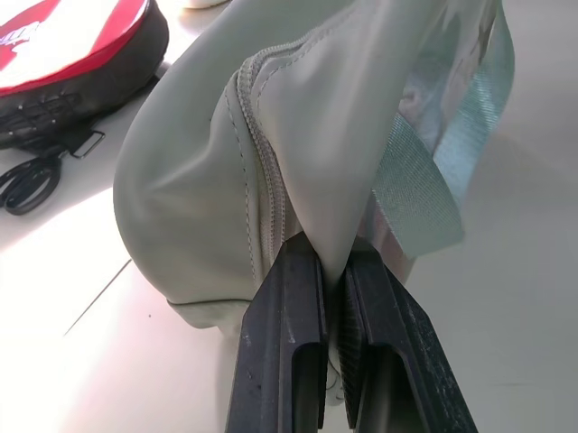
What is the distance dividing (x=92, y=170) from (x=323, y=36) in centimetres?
30.0

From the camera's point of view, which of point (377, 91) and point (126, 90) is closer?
point (377, 91)

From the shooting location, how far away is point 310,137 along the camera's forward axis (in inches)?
3.06

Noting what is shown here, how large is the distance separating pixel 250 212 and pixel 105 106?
308 millimetres

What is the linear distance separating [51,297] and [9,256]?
2.67 inches

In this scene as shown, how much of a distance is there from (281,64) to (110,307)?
21.2 centimetres

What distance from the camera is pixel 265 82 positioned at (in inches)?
3.50

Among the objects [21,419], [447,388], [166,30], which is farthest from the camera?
[166,30]

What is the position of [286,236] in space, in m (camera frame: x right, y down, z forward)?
(-0.001, 0.005, 0.100)

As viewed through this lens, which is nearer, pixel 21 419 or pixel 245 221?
pixel 245 221

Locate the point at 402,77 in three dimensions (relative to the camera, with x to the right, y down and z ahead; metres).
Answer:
(0.023, -0.029, 0.072)

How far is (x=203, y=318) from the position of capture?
147 millimetres

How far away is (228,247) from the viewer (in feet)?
0.38

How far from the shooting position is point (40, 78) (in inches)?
11.67

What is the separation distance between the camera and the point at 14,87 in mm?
292

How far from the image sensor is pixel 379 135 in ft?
0.23

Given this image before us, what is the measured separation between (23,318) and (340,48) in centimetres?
27.6

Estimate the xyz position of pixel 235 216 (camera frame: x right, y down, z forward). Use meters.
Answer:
(-0.016, -0.001, 0.107)

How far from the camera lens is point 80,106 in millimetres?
323

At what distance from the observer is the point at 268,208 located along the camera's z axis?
9.9 centimetres

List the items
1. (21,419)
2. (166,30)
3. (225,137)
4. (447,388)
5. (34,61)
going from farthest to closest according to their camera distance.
1. (166,30)
2. (34,61)
3. (21,419)
4. (225,137)
5. (447,388)

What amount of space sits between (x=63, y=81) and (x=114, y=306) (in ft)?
0.67

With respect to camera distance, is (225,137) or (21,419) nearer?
(225,137)
